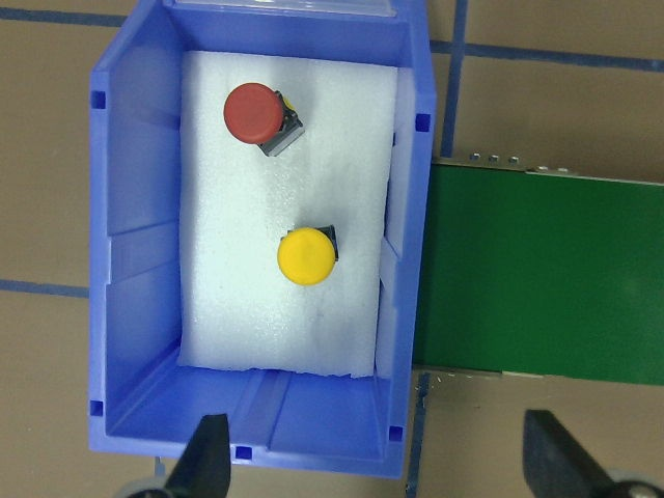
The yellow button at (308,257): how far above or below the gripper axis, as the wrist camera sees it (centimetres)? Return JSON. Use signs: + is down.
=> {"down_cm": -3.5}
The yellow button at (308,257) right of the gripper? Return JSON.
=> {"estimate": false}
How far should the hand move laterally to line up with the red button at (252,112) (centimetres)? Return JSON. Count right as positive.
=> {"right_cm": -6.6}
In the hand cam, gripper up or down to aim squarely at the red button at (252,112)? Return JSON.
=> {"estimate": "up"}
Could you estimate how far the red button at (252,112) is from the camera (centimetres)? Return JSON.
=> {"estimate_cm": 30.7}
What distance separates the yellow button at (308,257) from the camera (centimetres)? Return JSON.
=> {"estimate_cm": 31.8}
